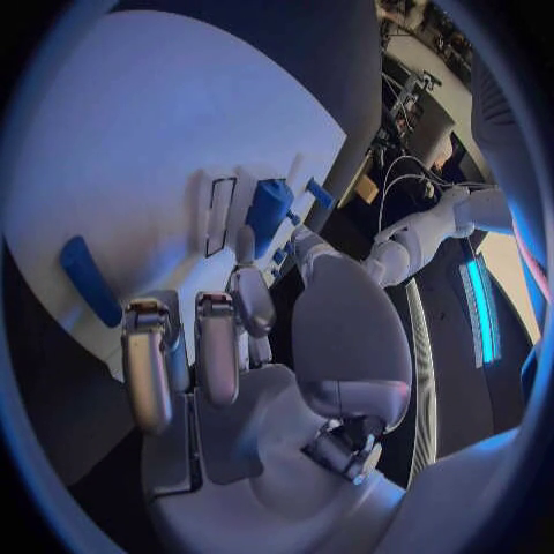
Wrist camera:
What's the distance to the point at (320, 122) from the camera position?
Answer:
138 millimetres
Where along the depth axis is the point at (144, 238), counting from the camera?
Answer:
73 millimetres
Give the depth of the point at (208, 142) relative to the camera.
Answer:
72 millimetres
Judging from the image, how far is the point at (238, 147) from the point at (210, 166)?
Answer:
22 millimetres
